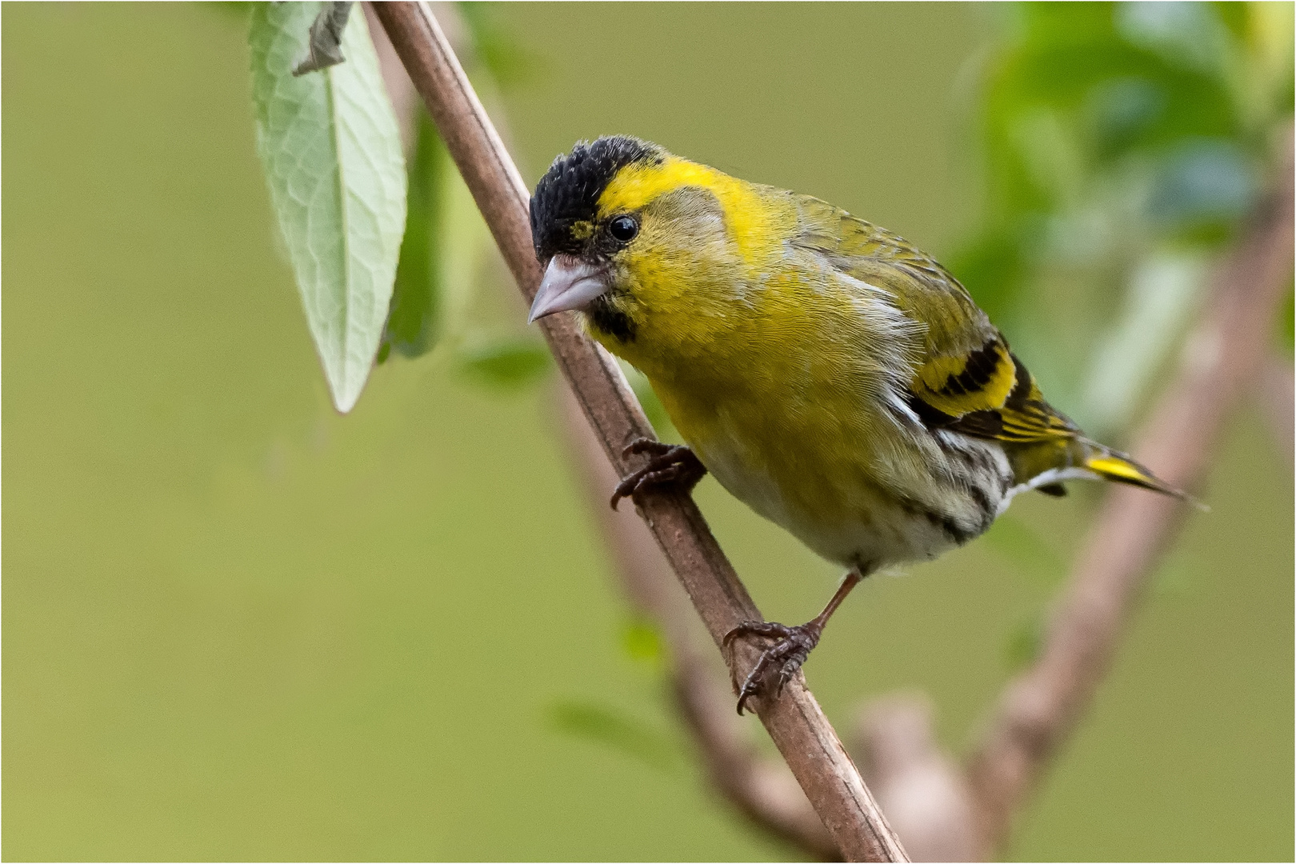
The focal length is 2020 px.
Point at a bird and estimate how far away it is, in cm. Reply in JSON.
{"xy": [798, 368], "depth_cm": 29.1}
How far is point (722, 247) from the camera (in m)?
0.289
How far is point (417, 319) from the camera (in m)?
0.259
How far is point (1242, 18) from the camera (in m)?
0.363
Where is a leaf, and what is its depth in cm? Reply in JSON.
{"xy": [420, 253], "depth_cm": 26.5}
